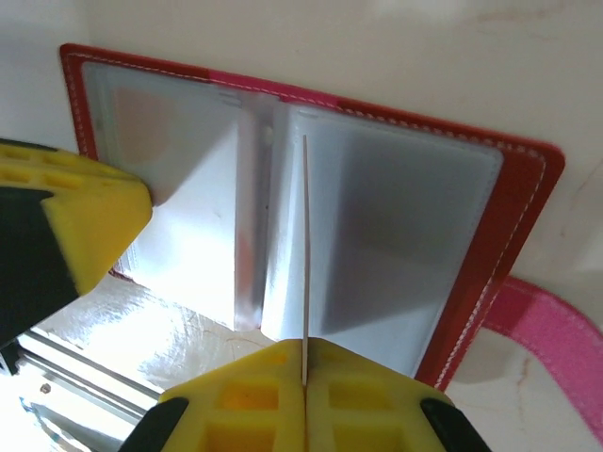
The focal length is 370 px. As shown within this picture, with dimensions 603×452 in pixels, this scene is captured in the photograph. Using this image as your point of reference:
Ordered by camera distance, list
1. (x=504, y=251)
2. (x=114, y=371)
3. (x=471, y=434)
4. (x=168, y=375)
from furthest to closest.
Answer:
(x=114, y=371)
(x=168, y=375)
(x=504, y=251)
(x=471, y=434)

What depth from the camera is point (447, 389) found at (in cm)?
14.0

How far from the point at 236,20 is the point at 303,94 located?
2.9 centimetres

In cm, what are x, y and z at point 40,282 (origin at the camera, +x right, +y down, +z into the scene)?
(-7.8, 1.7, 11.0)

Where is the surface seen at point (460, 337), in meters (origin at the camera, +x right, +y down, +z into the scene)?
(0.054, 0.037, 0.123)

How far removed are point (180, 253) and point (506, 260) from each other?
117 mm

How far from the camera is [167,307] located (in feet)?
0.609

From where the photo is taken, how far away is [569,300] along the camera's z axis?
107 millimetres

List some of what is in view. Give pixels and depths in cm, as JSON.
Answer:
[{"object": "pink strap", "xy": [556, 330], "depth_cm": 11.1}]

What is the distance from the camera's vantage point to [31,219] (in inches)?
4.00

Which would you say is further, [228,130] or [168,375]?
[168,375]

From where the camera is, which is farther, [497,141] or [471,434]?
[497,141]

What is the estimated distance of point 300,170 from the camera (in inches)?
4.45

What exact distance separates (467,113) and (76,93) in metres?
0.133

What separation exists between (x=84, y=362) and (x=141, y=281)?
0.133 m

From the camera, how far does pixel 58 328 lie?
0.810 ft

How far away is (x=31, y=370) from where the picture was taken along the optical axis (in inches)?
11.72

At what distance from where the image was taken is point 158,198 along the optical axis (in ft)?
0.461
